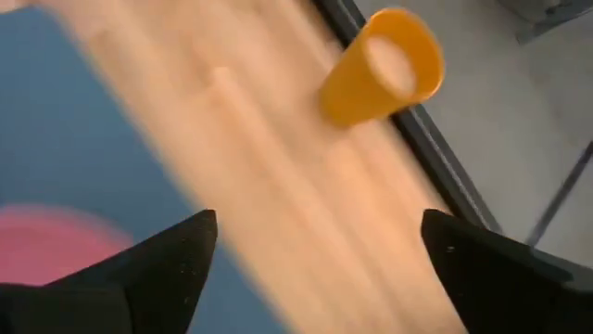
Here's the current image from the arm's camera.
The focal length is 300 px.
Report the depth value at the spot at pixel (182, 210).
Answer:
24cm.
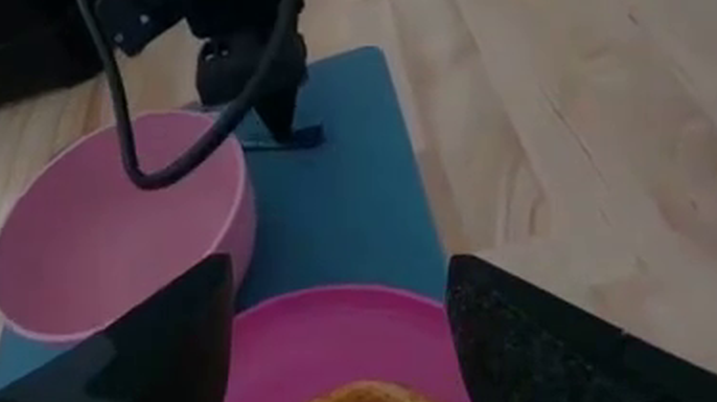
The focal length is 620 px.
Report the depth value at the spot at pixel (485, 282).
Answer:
10cm.
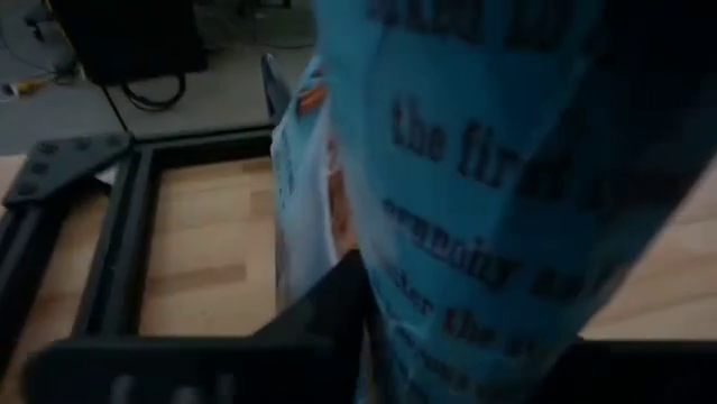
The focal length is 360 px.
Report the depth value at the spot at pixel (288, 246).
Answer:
13cm.
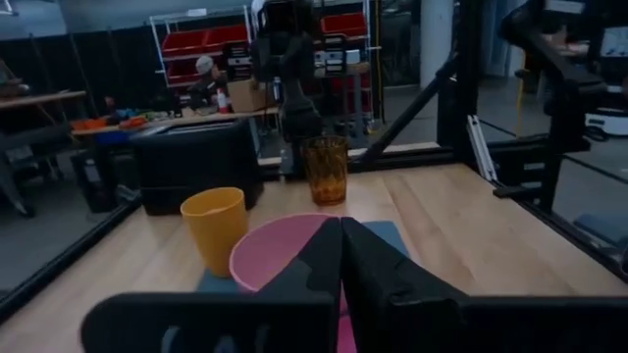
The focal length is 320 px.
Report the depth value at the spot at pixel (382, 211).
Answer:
56cm.
